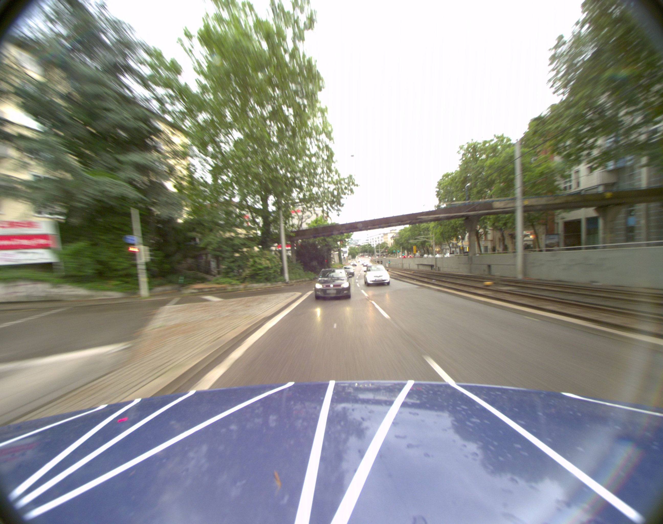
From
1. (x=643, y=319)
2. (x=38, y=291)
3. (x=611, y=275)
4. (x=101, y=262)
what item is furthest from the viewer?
(x=101, y=262)

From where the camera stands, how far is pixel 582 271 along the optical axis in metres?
12.4

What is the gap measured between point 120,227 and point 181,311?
1003cm

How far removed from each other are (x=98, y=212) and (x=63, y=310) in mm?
6151

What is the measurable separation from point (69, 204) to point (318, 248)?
69.5 ft

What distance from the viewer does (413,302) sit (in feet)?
31.4

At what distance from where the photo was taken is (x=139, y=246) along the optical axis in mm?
15126

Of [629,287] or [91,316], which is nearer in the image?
[91,316]

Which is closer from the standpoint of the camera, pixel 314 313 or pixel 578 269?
pixel 314 313

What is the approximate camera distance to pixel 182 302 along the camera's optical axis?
39.8ft

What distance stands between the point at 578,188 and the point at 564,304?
3361 centimetres

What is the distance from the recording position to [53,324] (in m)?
7.59

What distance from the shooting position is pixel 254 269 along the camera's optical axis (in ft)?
58.2

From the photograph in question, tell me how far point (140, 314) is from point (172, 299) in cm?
453

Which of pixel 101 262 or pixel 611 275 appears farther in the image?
pixel 101 262

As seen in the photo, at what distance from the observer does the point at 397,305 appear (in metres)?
9.15

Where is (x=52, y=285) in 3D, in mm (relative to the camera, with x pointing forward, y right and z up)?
(12032, -14497, -1058)

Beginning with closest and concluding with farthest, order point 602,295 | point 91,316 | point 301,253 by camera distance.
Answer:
point 91,316, point 602,295, point 301,253

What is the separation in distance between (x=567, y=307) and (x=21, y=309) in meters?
22.3

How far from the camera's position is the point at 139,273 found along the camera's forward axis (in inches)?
589

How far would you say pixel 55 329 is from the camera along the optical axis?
22.8ft

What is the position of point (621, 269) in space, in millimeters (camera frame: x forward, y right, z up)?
(10618, 13172, -211)

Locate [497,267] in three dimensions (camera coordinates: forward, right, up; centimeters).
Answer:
(1994, 1413, -23)
